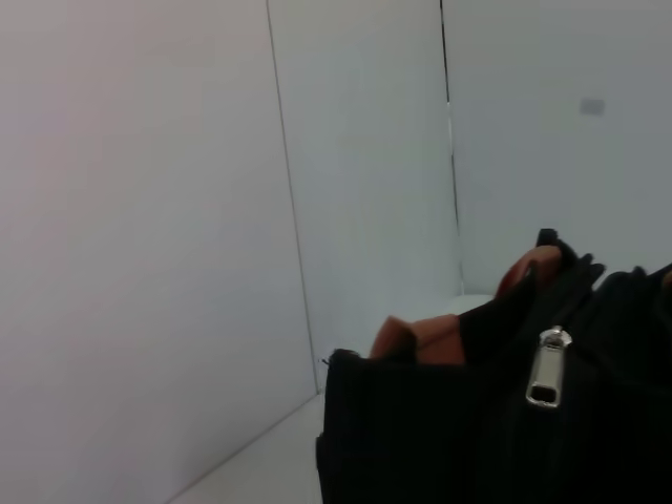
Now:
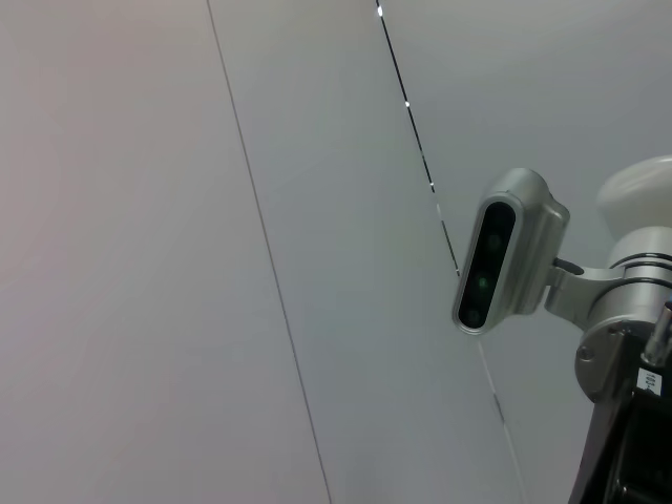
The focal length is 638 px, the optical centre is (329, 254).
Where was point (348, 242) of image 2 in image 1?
out of view
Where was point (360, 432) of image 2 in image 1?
[327, 164]
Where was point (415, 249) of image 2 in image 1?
out of view
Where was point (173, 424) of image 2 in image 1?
[155, 118]
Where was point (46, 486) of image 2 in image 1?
[32, 150]
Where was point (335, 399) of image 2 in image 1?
[308, 129]
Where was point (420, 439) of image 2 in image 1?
[378, 182]
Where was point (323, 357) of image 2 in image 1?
[302, 85]
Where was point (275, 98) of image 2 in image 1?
out of view
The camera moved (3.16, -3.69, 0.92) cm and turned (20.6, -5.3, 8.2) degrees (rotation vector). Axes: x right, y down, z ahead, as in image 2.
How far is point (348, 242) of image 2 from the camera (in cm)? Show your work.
Match in image 1: out of view, so can't triangulate
Depth by eye: about 74.8 cm
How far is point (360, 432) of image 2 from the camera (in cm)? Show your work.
Match in image 1: (327, 164)
Lens distortion: small
Without the rotation = (327, 164) rotated by (-20.6, 5.3, -8.2) degrees = (391, 393)
Shift in y = 393 - 432 = -39 px
Pixels from centre = 393 - 254 = 139 px
Depth = (focal length * move down - pixels from centre * move ahead) / shift = (638 * (-3.69) - 139 * 0.92) / (-39) = (-2354.22 - 127.88) / (-39) = -2482.1 / (-39) = 63.6 cm
